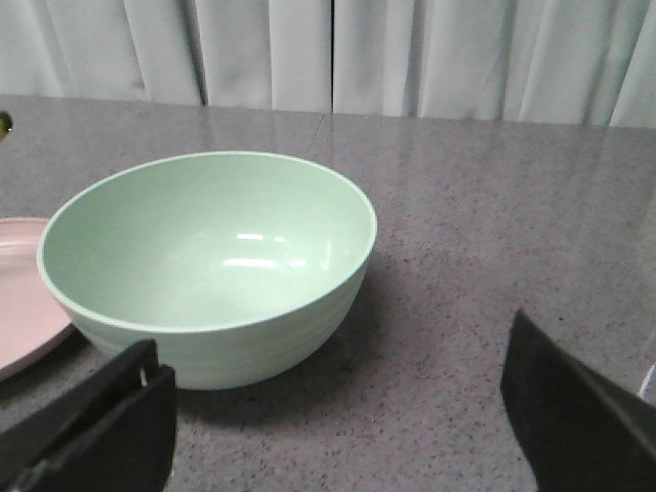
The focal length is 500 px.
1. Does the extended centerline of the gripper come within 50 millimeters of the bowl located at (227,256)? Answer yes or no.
no
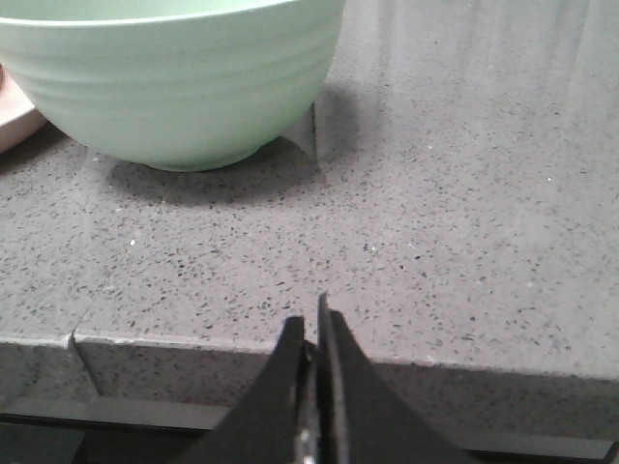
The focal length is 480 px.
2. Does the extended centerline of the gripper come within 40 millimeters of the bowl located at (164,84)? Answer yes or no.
no
